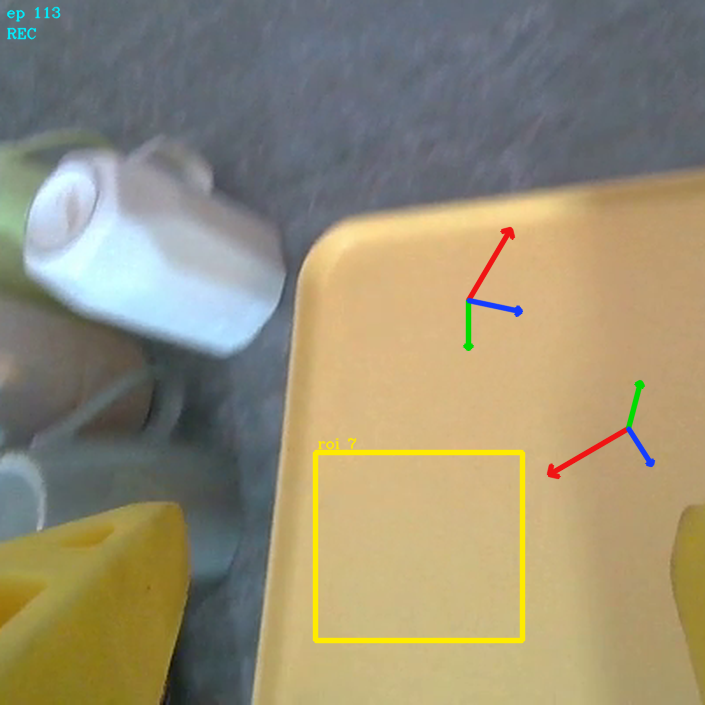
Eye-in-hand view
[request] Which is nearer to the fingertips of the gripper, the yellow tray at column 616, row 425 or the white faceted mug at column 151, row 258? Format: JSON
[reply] {"answer": "yellow tray"}
